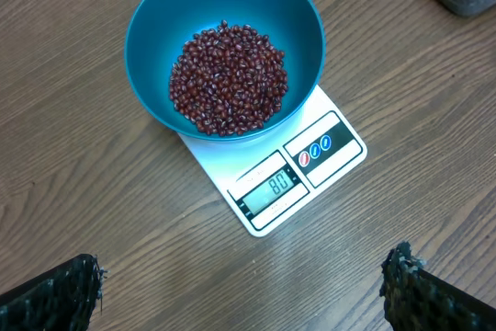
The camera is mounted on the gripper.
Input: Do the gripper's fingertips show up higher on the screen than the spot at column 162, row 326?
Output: yes
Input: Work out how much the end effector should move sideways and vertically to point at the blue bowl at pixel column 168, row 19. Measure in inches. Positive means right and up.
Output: [-2.9, +2.9]
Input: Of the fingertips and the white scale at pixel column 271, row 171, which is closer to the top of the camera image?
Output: the white scale at pixel column 271, row 171
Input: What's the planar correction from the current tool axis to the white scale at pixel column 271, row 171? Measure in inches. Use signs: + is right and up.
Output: [+1.1, -2.7]
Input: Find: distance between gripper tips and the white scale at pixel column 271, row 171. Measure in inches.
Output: 8.5
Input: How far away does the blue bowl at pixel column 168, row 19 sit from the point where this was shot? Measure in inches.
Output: 11.2
